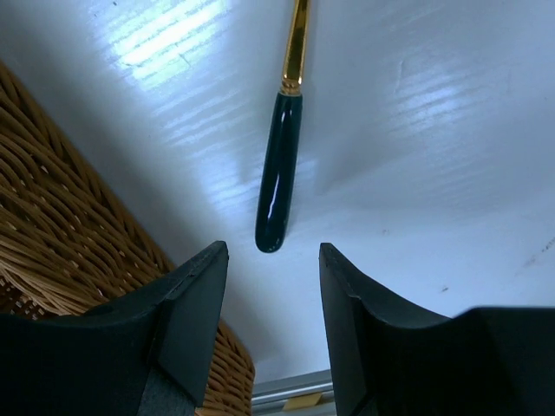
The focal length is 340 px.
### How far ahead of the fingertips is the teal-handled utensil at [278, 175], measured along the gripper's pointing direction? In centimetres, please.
Something like 2.6 centimetres.

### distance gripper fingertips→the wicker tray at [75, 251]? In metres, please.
0.080 metres, roughly.

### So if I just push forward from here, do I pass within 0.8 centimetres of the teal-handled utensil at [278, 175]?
No

